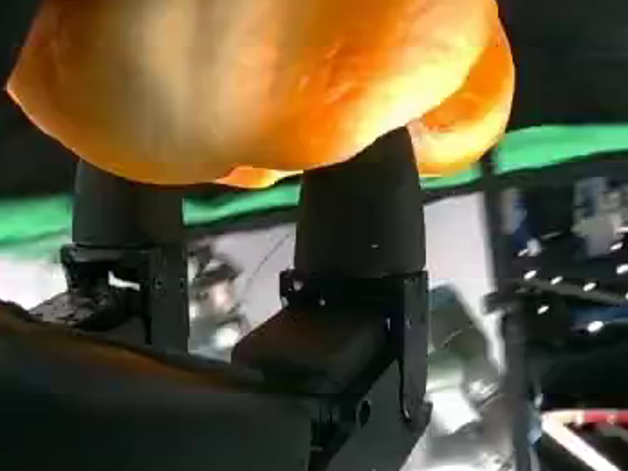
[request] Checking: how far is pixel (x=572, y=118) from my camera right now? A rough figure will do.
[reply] roughly 82 centimeters
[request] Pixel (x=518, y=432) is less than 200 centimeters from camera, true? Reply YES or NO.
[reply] YES
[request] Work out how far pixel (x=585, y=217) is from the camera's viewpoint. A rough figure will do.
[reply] roughly 450 centimeters
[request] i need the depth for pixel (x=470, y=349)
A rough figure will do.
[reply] roughly 149 centimeters
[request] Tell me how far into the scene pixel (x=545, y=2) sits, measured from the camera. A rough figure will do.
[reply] roughly 80 centimeters
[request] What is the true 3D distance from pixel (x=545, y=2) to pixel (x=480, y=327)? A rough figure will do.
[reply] roughly 85 centimeters
